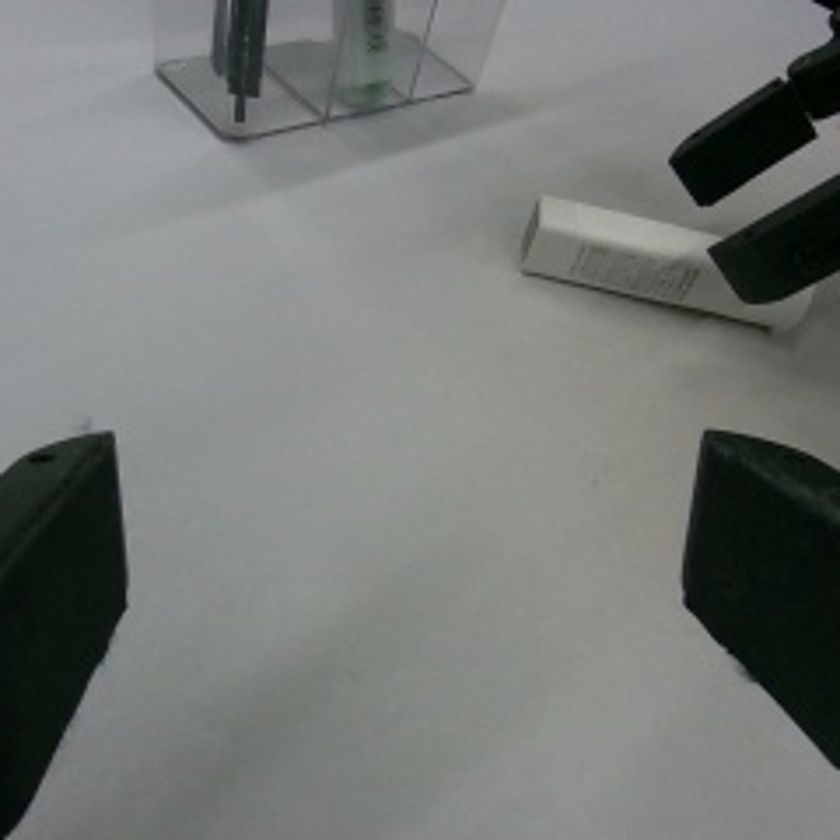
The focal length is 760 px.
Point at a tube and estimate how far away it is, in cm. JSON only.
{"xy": [656, 264], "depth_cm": 23.8}
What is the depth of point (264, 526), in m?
0.171
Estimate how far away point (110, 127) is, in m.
0.260
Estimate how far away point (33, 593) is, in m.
0.072
